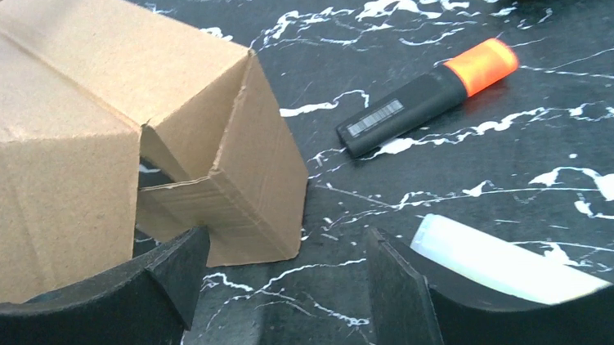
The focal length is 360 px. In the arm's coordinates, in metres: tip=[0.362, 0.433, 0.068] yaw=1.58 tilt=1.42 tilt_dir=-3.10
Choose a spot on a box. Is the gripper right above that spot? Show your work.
Box: pixel (48, 150)
Spot straight below the gripper: (305, 267)
Offset right in the image ≈ -0.046 m
Offset up in the image ≈ -0.003 m
Image right, in the arm's axes = (cos(yaw), sin(yaw)) = (cos(1.58), sin(1.58)) = (-0.009, 1.000)
Image up, in the arm's axes = (-sin(yaw), cos(yaw)) = (-1.000, -0.009)
Move = offset right × image right + offset up × image up = -0.046 × (-0.009, 1.000) + (-0.003) × (-1.000, -0.009) = (0.003, -0.046) m
Goal = tip + move = (0.362, 0.433) + (0.003, -0.046) = (0.365, 0.387) m
Length of the move = √(0.003² + (-0.046)²) = 0.046 m
Lined up (within 0.02 m)? 0.046 ≥ 0.02, so no
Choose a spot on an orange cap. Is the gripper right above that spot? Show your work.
Orange cap: pixel (486, 62)
Spot straight below the gripper: (305, 267)
Offset right in the image ≈ 0.110 m
Offset up in the image ≈ 0.101 m
Image right, in the arm's axes = (cos(yaw), sin(yaw)) = (cos(1.58), sin(1.58)) = (-0.009, 1.000)
Image up, in the arm's axes = (-sin(yaw), cos(yaw)) = (-1.000, -0.009)
Move = offset right × image right + offset up × image up = 0.110 × (-0.009, 1.000) + 0.101 × (-1.000, -0.009) = (-0.102, 0.109) m
Goal = tip + move = (0.362, 0.433) + (-0.102, 0.109) = (0.260, 0.542) m
Length of the move = √((-0.102)² + 0.109²) = 0.149 m
Lined up (within 0.02 m)? 0.149 ≥ 0.02, so no
